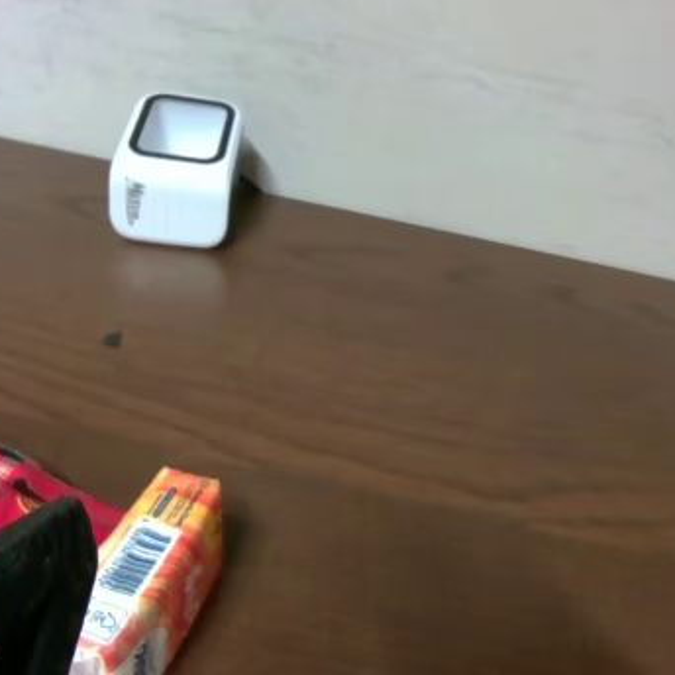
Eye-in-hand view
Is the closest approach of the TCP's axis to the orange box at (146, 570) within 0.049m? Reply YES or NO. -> NO
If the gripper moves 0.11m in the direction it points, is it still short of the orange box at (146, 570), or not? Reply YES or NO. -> NO
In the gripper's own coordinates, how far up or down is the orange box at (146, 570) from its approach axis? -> 0.088m down
